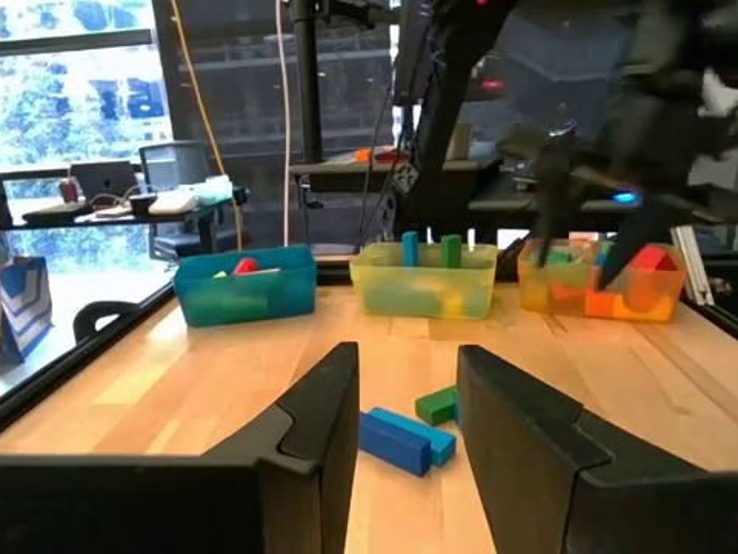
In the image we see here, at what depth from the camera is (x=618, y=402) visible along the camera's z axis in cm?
43.7

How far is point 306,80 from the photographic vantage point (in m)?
1.181

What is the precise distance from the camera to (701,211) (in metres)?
0.356

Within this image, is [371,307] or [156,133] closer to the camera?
[371,307]

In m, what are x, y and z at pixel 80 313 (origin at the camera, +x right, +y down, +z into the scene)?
(-0.374, 0.047, 0.628)

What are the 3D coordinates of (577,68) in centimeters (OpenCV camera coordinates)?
(122.1, -122.4, 296.3)

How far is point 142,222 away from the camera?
1.993 metres

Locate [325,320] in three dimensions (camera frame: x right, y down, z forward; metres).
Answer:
(-0.058, 0.057, 0.645)

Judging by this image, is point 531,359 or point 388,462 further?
point 531,359

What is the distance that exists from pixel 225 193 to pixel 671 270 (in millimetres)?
2106

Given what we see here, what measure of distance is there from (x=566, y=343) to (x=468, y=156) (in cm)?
63.5

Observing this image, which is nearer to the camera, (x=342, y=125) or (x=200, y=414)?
(x=200, y=414)

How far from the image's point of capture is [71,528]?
1.39 inches

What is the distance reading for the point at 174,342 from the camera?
599 mm

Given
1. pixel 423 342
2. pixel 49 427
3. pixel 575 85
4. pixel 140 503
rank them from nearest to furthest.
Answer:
pixel 140 503 → pixel 49 427 → pixel 423 342 → pixel 575 85

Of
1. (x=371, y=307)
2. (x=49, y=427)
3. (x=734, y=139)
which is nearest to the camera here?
(x=734, y=139)

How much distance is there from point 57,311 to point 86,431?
2.984m

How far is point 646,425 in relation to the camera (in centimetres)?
40.4

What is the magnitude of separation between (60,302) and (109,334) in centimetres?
283.4

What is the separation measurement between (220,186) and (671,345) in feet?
7.303

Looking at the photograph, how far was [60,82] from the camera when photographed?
3.120m

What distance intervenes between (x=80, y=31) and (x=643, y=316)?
3.607 meters

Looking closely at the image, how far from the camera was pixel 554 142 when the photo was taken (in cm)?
36.7
